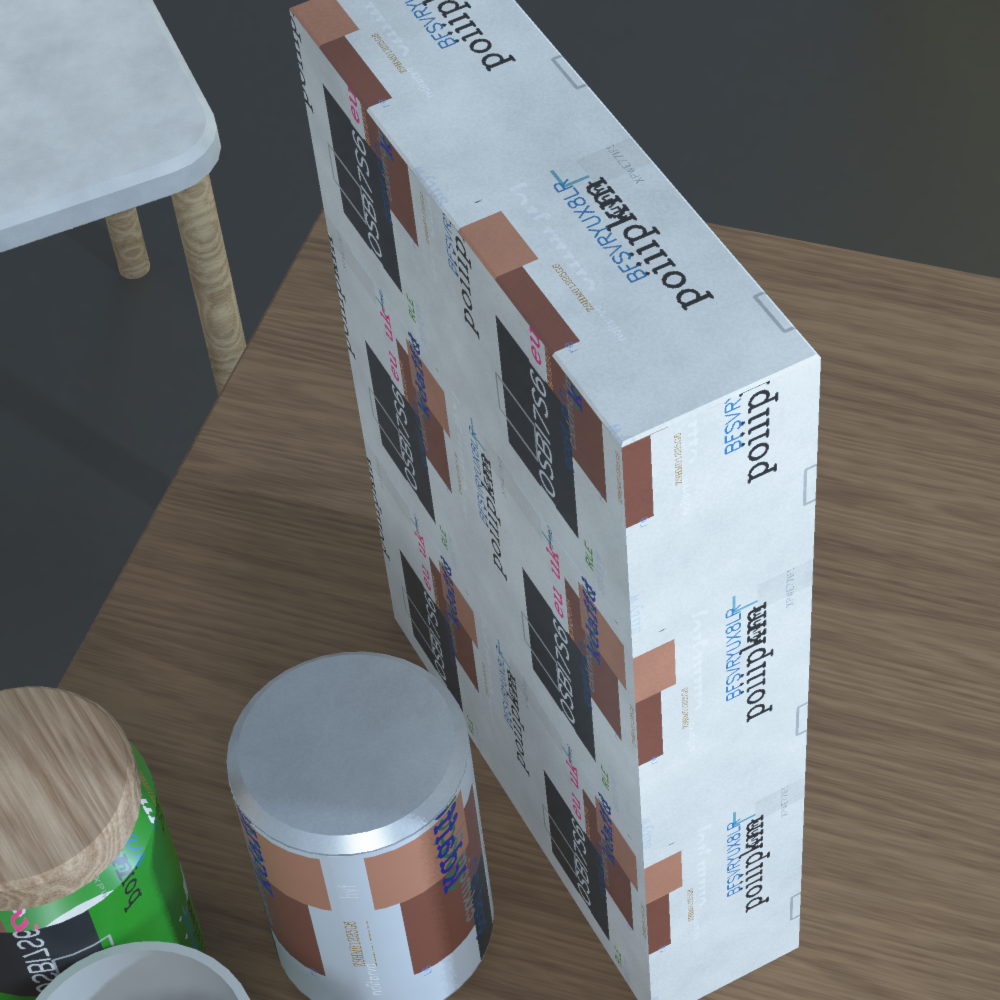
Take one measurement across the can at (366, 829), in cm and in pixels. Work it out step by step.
True span ≈ 7.2 cm
Edges: (247, 847), (479, 813)
Apparent span = √((479 - 247)² + (847 - 813)²) = 234 px
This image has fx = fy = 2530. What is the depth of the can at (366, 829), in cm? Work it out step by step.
Depth = focal length × true span / apparent span = 2530 × 7.2 / 234 = 77.8 cm
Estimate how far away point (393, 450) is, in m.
0.820
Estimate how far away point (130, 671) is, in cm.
92.5
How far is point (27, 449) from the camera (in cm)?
213.0
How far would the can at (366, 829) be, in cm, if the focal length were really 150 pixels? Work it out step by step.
Depth = focal length × true span / apparent span = 150 × 7.2 / 234 = 4.6 cm
